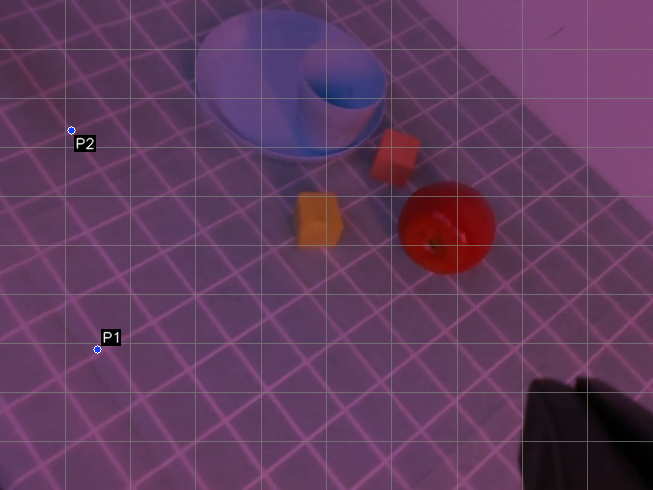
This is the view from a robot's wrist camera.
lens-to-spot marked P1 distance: 18.3 inches
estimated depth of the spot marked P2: 21.5 inches
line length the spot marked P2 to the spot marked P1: 8.0 inches
